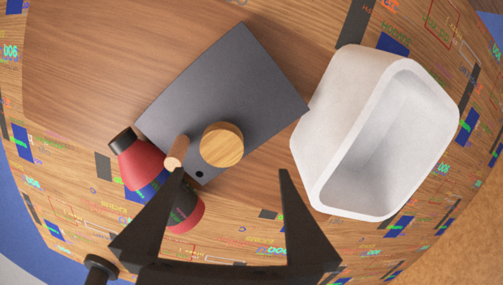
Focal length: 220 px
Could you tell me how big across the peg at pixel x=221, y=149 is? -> 4 cm
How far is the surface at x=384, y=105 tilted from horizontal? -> 0 deg
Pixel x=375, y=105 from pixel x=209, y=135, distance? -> 13 cm
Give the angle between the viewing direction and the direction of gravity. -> 30 deg
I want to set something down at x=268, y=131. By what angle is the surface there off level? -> 0 deg
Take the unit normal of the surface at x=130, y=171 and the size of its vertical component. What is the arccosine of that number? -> 31 deg
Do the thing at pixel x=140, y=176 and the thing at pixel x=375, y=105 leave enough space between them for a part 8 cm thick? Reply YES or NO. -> YES
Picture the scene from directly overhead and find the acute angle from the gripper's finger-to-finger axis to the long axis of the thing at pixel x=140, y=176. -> 64 deg
